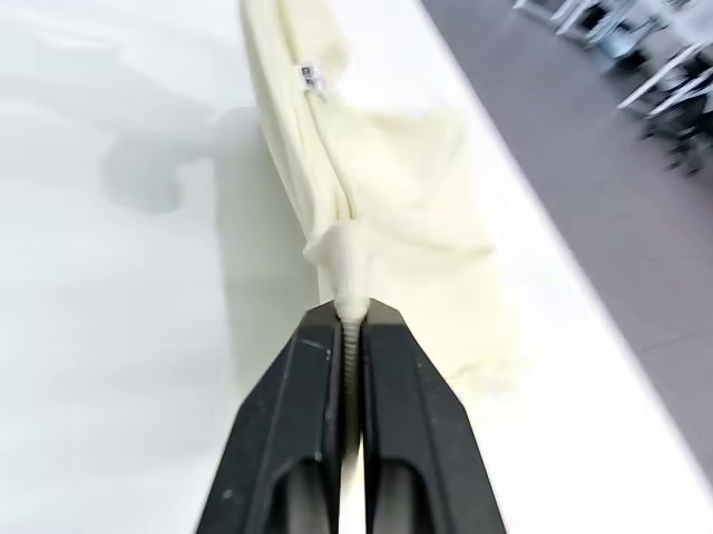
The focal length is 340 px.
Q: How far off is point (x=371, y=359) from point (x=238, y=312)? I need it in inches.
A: 6.2
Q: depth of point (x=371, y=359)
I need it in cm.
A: 6.6
